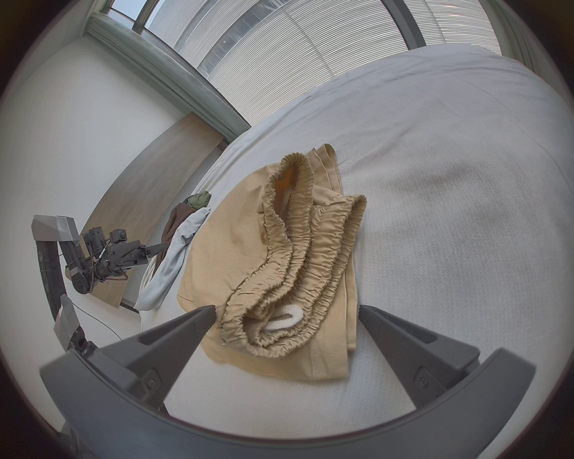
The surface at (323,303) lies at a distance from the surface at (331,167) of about 15.4 cm.
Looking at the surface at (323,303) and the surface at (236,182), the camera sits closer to the surface at (323,303).
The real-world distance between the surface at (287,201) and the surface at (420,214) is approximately 10.2 cm.
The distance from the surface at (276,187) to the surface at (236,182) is 35.1 cm.
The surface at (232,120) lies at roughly 107.2 cm from the camera.
